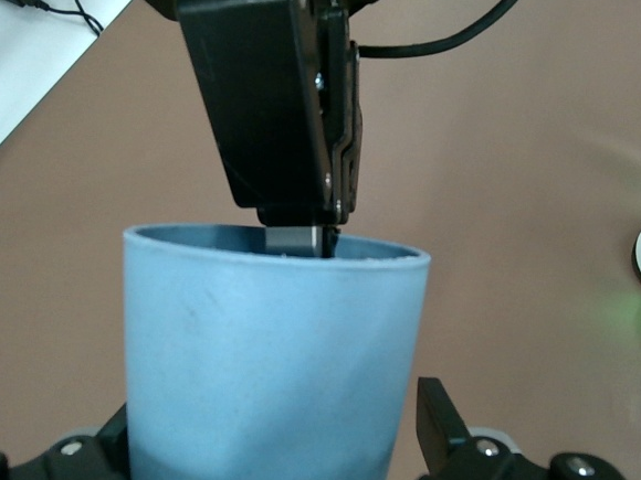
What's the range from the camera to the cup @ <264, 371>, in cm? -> 9.0 centimeters
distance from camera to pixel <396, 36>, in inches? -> 28.9 inches
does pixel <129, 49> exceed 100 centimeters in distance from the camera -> No
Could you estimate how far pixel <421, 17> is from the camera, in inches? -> 29.6 inches
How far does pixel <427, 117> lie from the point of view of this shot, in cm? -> 69.5 centimeters
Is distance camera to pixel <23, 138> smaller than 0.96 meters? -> Yes
